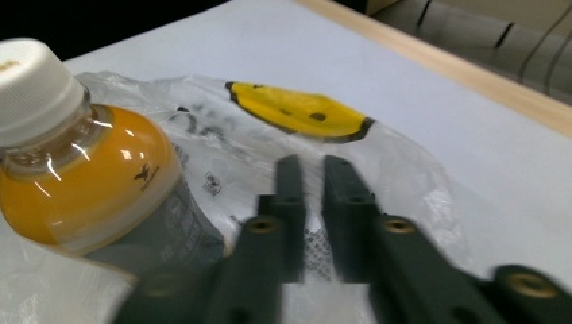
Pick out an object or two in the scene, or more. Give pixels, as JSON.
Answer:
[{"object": "bag", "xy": [406, 182]}]

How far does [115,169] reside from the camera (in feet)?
0.312

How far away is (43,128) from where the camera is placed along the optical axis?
0.082 metres

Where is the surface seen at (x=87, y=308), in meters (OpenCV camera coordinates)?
(-0.136, 0.101, 0.200)

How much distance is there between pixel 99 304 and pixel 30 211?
0.149 metres

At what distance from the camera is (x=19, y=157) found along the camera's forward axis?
8.7 cm

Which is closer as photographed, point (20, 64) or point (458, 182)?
point (20, 64)

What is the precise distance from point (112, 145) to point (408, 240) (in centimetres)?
9.3

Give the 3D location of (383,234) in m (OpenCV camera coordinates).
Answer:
(0.022, 0.016, 0.066)

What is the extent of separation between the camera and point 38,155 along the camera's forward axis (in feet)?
0.286

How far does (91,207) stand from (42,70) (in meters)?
0.041

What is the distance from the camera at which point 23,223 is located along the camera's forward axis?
9.0cm

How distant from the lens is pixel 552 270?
0.191 metres

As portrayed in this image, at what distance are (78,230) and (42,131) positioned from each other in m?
0.032

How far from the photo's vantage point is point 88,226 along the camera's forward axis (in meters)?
0.093

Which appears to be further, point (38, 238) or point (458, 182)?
point (458, 182)

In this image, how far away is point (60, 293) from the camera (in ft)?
0.677

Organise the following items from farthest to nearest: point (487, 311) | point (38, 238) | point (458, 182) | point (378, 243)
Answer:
point (458, 182) > point (38, 238) > point (378, 243) > point (487, 311)
